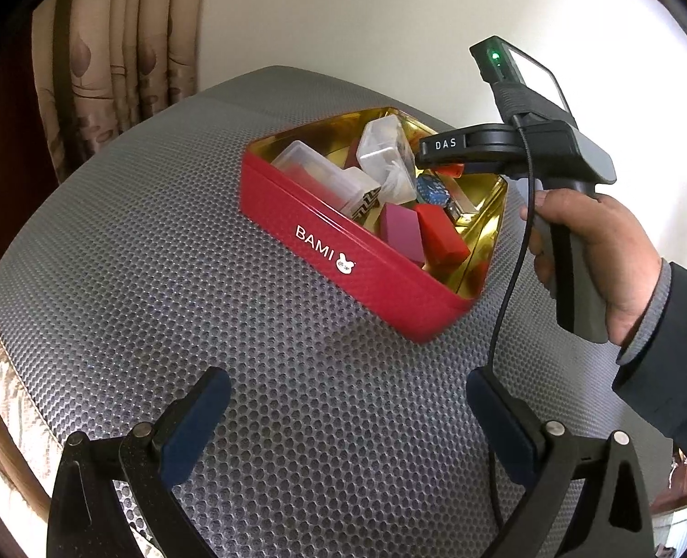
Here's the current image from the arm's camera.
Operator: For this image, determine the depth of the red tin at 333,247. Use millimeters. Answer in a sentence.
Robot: The red tin at 333,247 sits about 183 mm away.
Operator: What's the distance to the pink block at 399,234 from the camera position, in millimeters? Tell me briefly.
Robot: Somewhere near 225 mm.
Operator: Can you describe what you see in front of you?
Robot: A container with a shiny gold inside sits on a textured surface, holding an assortment of small blocks and clear plastic pieces. A person's hand on the right holds a dark device with a screen and a cable over it. Two dark gripper fingers are at the bottom of the view, and there is a patterned curtain at the upper left.
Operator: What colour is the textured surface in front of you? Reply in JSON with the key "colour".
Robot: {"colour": "grey"}
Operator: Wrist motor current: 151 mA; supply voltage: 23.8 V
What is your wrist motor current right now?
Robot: My wrist motor current is 151 mA.
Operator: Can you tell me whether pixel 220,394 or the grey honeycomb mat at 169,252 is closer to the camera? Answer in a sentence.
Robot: Pixel 220,394 is the nearer one.
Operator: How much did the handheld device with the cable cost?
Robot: I can't tell what it cost from the photo.
